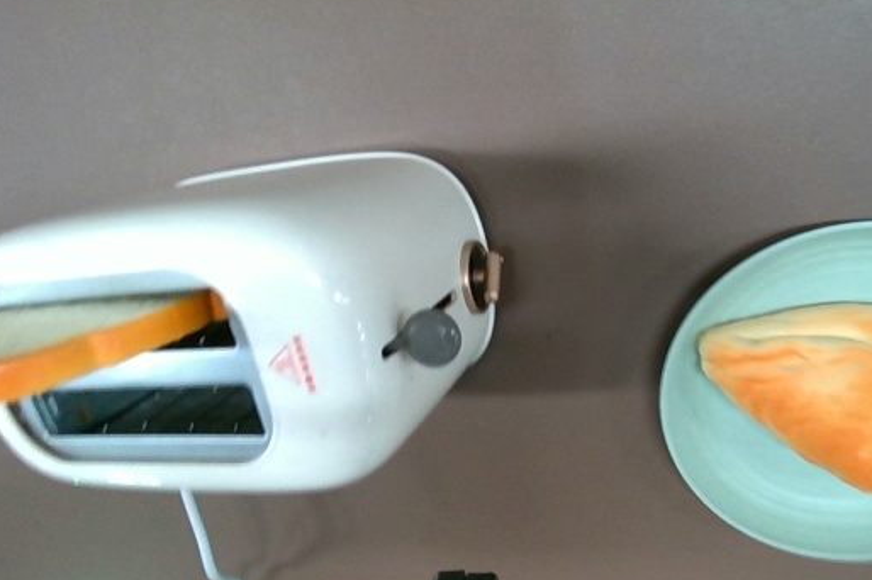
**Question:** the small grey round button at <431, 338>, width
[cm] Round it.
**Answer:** 2 cm

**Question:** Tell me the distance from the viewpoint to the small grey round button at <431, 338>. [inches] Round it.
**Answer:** 10 in

